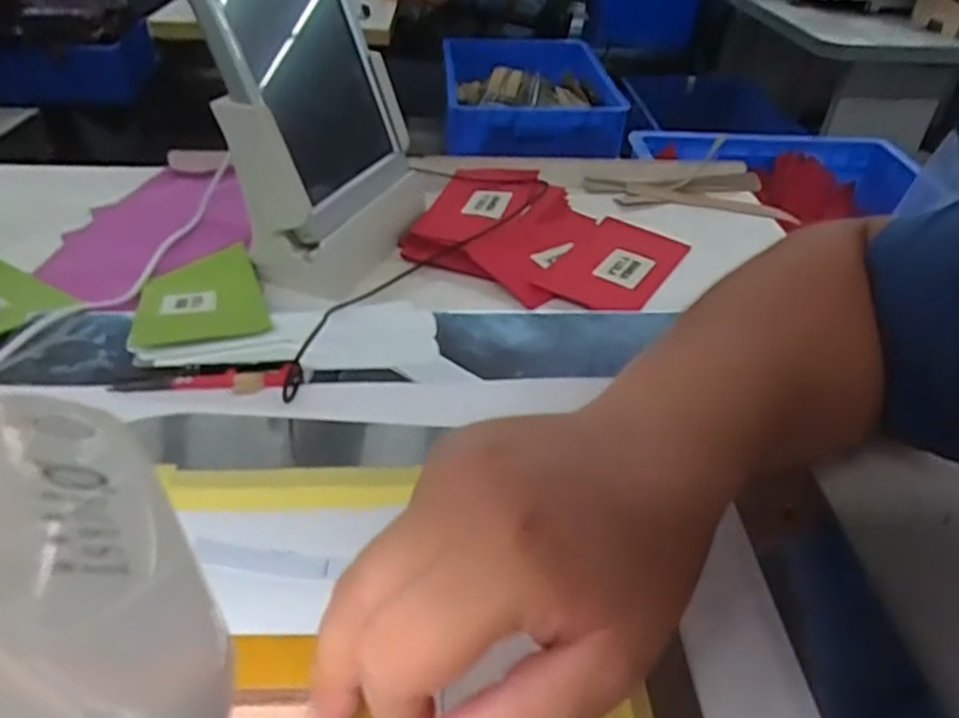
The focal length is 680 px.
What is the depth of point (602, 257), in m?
0.552
